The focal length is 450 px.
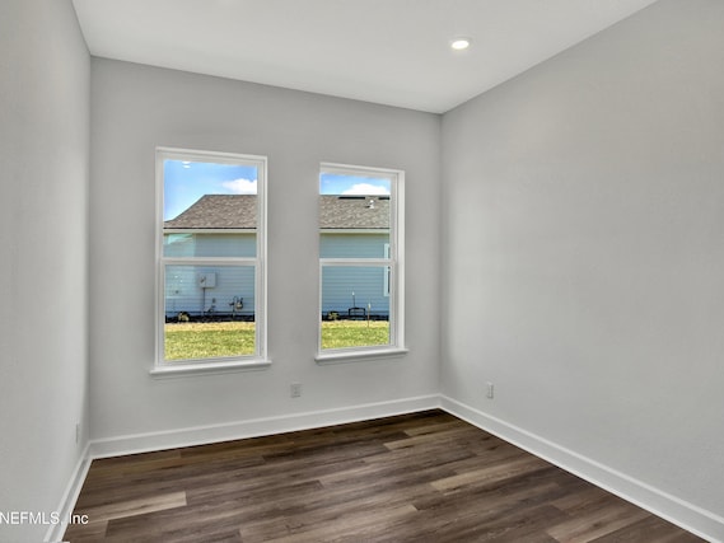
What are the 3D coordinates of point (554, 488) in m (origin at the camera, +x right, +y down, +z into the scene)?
(1.16, 1.32, 2.75)

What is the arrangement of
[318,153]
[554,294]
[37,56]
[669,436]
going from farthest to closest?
[318,153]
[554,294]
[669,436]
[37,56]

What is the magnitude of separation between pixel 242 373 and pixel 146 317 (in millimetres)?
821

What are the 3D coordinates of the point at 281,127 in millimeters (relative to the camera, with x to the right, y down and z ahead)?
(-647, -1159, 3617)

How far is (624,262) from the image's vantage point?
267 centimetres

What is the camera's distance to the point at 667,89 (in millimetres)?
2450

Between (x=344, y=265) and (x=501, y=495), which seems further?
(x=344, y=265)

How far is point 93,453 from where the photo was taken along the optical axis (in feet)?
10.0

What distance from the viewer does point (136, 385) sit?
3.20 meters

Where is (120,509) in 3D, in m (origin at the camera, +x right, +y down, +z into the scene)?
(-1.32, 1.30, 2.44)

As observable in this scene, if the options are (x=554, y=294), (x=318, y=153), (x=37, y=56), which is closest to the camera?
(x=37, y=56)

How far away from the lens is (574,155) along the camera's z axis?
2979 mm

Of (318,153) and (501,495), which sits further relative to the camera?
(318,153)

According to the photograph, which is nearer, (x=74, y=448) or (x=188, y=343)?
(x=74, y=448)

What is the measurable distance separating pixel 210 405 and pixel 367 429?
1.26m

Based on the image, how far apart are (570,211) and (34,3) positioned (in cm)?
302

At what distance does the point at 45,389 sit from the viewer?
193 cm

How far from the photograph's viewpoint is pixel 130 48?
2.97 meters

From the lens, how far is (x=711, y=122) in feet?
7.42

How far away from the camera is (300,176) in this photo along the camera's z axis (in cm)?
370

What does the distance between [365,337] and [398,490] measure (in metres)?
1.58

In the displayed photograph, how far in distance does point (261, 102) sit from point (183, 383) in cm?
224

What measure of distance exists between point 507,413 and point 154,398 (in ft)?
8.74
